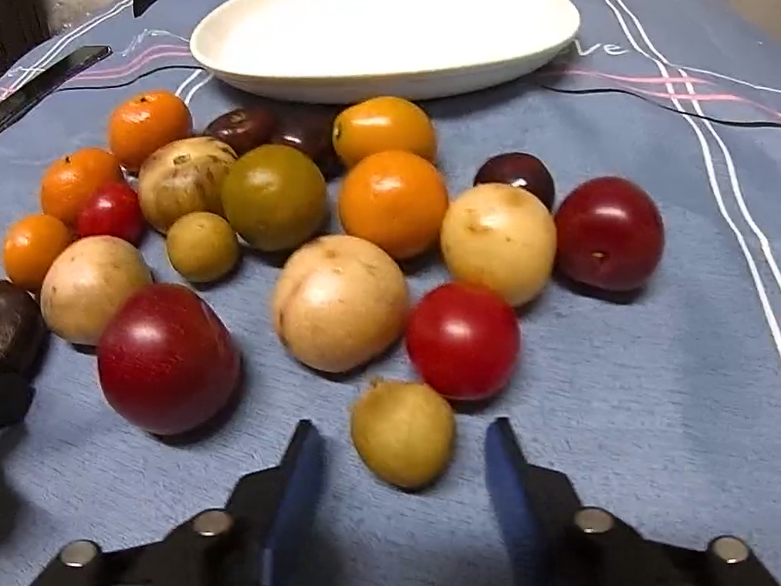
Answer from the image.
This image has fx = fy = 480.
the dark red round fruit at (464, 339) broader than 1 centimeter
(yes/no) Yes
Which of the white oval plate at (413, 28) and the pale round fruit at (498, 234) is at the greater distance from the camera? white oval plate
Quick one: depth of the red tomato at (113, 210)? [cm] Roughly is fine. 16
